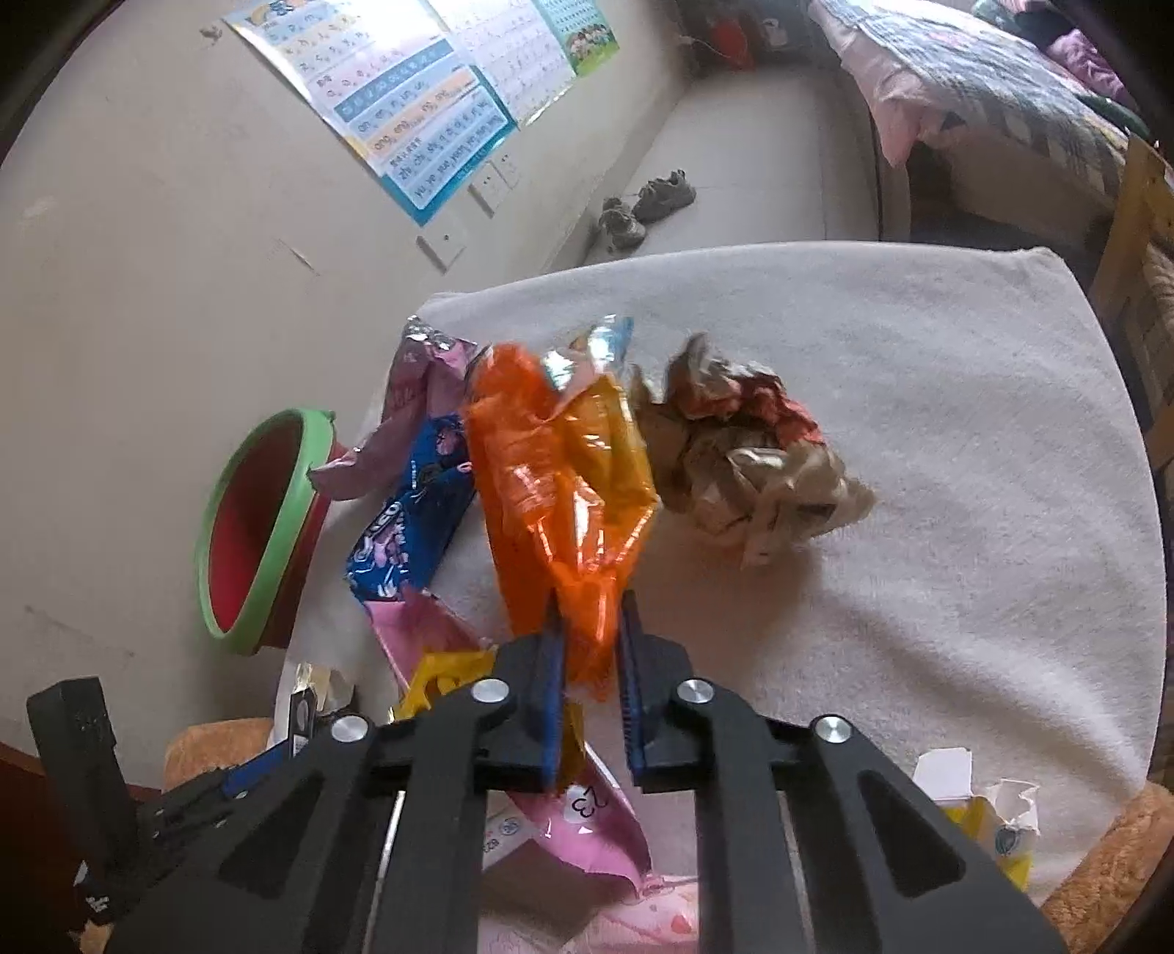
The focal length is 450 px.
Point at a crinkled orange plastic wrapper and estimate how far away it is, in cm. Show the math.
Location: (566, 500)
Edge pixels: (488, 535), (657, 498)
Size in pixels = sqrt((657 - 488)^2 + (535 - 498)^2) = 173 px
Real size ≈ 5.0 cm
Depth = focal length * real size / size in pixels = 450 * 5.0 / 173 = 13.0 cm
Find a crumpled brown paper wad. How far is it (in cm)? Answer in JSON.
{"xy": [749, 470], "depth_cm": 14.3}
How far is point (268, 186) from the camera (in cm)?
39.0
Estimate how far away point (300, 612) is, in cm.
28.2
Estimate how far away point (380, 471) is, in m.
0.262
